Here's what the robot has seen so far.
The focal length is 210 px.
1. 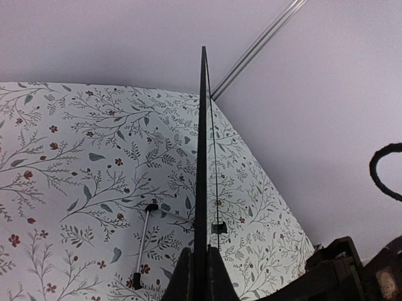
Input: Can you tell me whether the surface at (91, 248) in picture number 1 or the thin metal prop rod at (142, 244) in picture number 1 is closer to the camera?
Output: The surface at (91, 248) in picture number 1.
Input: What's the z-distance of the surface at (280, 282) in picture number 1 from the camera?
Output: About 16.7 inches.
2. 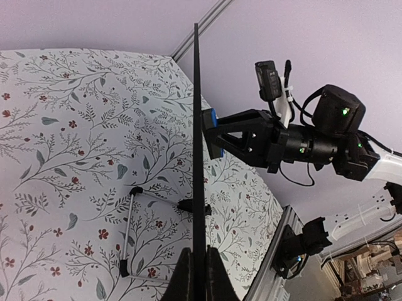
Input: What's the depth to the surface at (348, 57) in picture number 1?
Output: About 20.9 inches.
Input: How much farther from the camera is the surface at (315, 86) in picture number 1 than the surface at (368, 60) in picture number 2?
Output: 5.7 inches.
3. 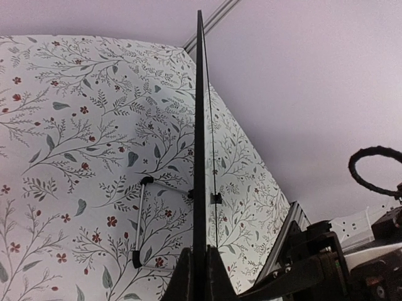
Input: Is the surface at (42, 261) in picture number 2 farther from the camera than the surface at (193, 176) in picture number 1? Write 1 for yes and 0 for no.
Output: 0
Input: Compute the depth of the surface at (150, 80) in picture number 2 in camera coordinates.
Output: About 22.8 inches.
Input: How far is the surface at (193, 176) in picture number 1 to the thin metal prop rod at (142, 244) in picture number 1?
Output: About 8.3 inches.
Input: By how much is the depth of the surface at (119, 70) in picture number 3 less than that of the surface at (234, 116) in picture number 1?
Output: 14.8 inches.
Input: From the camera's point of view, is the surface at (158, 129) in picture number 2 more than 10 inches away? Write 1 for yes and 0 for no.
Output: 1
